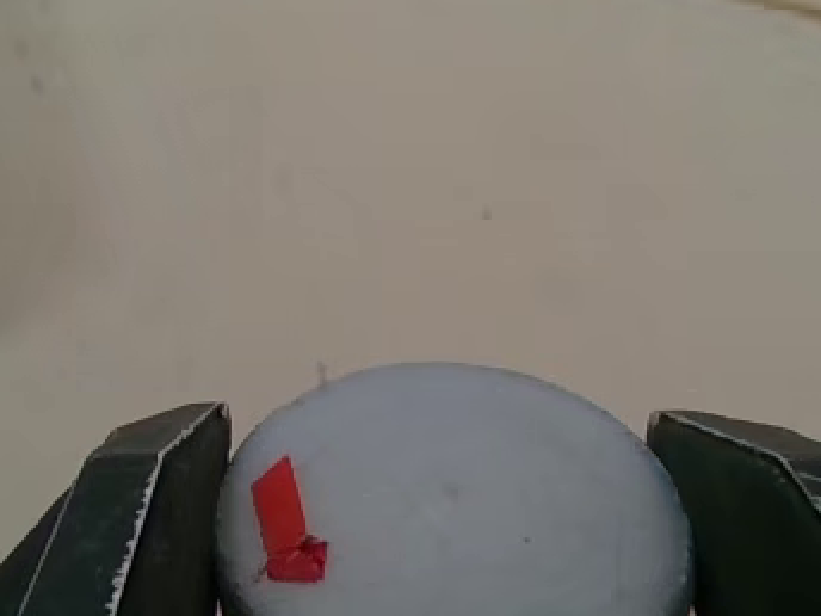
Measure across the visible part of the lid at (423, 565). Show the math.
True size ≈ 4.2 cm
Edge pixels: (218, 565), (690, 565)
Size in pixels = 690 − 218 = 472 px
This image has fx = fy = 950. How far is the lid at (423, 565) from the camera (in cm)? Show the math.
Depth = focal length × true size ÷ size in pixels = 950 × 4.2 ÷ 472 = 8.5 cm
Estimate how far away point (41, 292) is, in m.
0.158
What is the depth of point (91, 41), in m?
0.196
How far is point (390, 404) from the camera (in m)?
0.098
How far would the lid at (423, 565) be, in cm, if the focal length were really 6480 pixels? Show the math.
Depth = focal length × true size ÷ size in pixels = 6480 × 4.2 ÷ 472 = 57.7 cm
